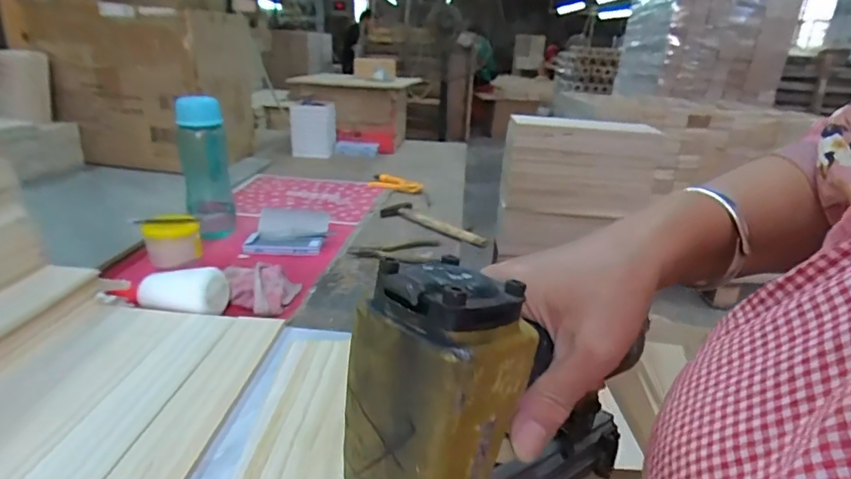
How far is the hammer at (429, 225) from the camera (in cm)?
92.9
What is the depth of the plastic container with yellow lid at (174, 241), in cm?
75.9
